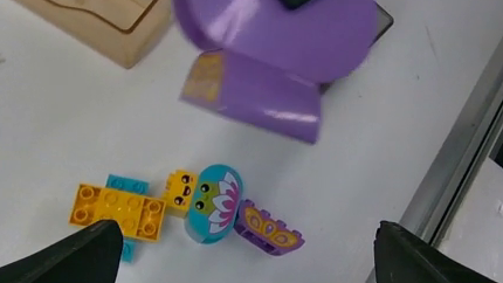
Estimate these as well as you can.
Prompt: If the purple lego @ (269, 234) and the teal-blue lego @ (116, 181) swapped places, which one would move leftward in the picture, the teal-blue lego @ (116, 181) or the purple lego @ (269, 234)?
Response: the purple lego

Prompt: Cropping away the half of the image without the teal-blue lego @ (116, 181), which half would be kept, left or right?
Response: left

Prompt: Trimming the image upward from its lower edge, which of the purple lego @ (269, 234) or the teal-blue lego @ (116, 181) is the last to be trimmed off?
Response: the teal-blue lego

